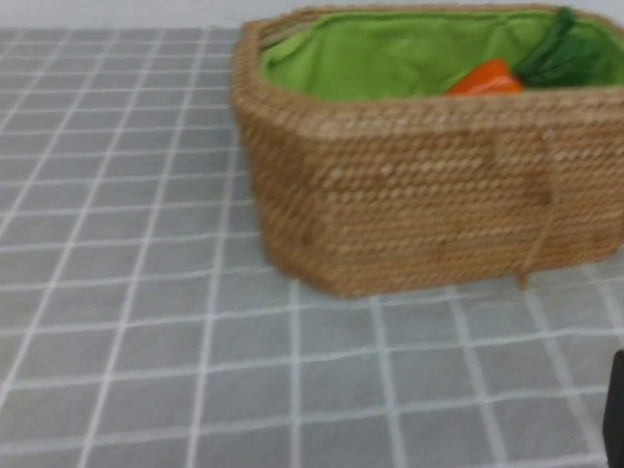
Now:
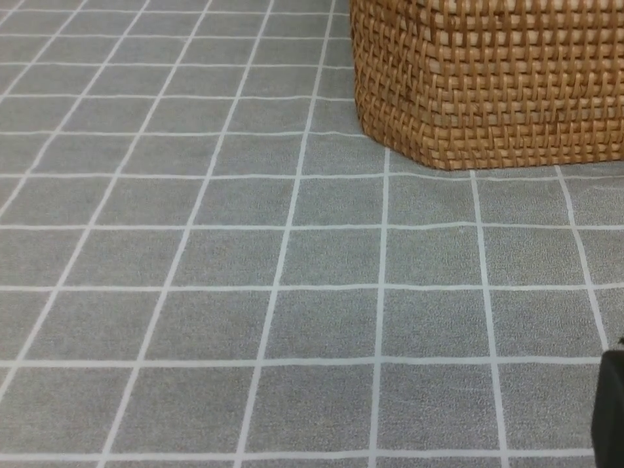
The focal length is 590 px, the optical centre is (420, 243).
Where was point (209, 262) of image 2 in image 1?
[125, 415]
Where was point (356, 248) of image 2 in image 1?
[269, 384]
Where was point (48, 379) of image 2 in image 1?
out of view
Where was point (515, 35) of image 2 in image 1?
[394, 191]
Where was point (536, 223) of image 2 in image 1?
[432, 343]
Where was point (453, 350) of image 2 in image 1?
out of view
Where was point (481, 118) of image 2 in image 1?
[375, 255]
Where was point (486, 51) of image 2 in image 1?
[371, 204]
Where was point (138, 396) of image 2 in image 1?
out of view
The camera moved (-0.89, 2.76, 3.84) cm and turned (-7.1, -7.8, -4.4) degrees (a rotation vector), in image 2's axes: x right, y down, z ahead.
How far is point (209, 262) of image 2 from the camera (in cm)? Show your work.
Same point in image 1: (125, 415)
Lens distortion: small
Corrected for the turn = (125, 415) rotated by (7.1, 7.8, 4.4) degrees = (217, 313)
Disparity in y = 313 - 262 = 51 px
Pixels from centre = 313 - 243 = 70 px
Depth = (focal length * move down - pixels from centre * move ahead) / disparity = (590 * 2.76 - 70 * 3.84) / 51 = (1628.4 - 268.8) / 51 = 1359.6 / 51 = 26.7 cm
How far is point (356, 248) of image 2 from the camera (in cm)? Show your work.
Same point in image 1: (269, 384)
Lens distortion: small
Corrected for the turn = (269, 384) rotated by (7.1, 7.8, 4.4) degrees = (347, 298)
Disparity in y = 298 - 248 = 50 px
Pixels from centre = 298 - 243 = 55 px
Depth = (focal length * move down - pixels from centre * move ahead) / disparity = (590 * 2.76 - 55 * 3.84) / 50 = (1628.4 - 211.2) / 50 = 1417.2 / 50 = 28.3 cm
